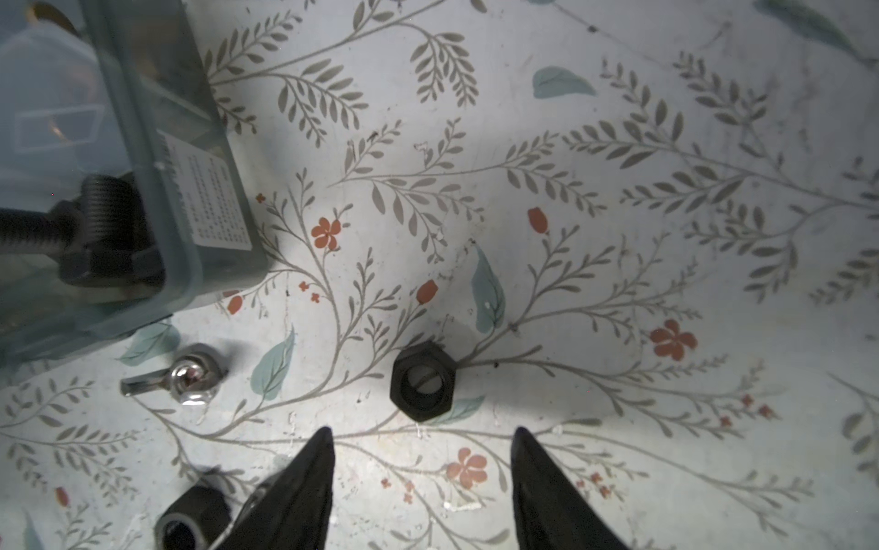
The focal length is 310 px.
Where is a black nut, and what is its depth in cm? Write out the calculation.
Location: (425, 358)
Edge pixels: (391, 377), (453, 385)
Span in pixels = √((453 − 391)² + (385 − 377)²) = 63 px
True span ≈ 2.3 cm
Depth = focal length × true span ÷ span in pixels = 310 × 2.3 ÷ 63 = 11.3 cm
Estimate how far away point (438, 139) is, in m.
0.122
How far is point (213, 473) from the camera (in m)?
0.139
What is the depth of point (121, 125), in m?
0.084
